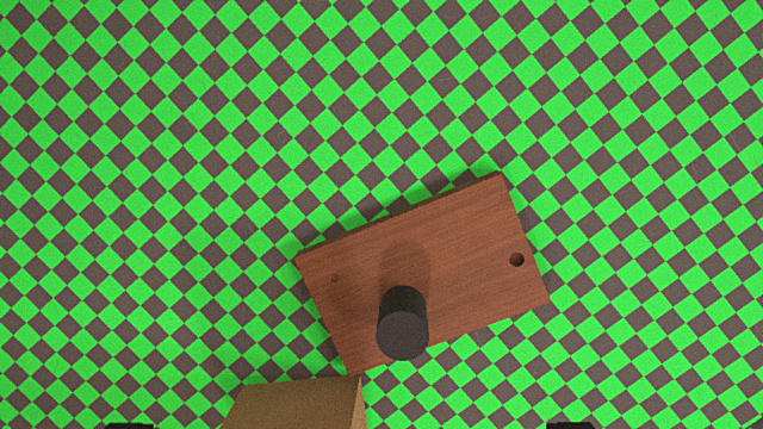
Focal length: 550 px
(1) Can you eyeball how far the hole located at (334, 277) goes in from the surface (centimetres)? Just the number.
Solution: 0.3
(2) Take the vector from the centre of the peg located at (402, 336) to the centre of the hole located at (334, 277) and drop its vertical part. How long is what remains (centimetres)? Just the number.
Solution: 5.6
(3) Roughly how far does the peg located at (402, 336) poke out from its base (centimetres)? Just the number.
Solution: 5.2
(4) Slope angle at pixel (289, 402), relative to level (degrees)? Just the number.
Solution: 90
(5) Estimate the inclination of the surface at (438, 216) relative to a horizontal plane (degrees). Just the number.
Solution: 0
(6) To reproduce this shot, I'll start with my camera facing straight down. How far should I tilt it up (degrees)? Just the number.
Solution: 12
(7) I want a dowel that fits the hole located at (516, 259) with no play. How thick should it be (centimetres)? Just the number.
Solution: 1.1
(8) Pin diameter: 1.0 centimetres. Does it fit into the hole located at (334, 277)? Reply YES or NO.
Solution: NO
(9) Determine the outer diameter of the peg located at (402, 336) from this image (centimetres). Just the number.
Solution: 3.6
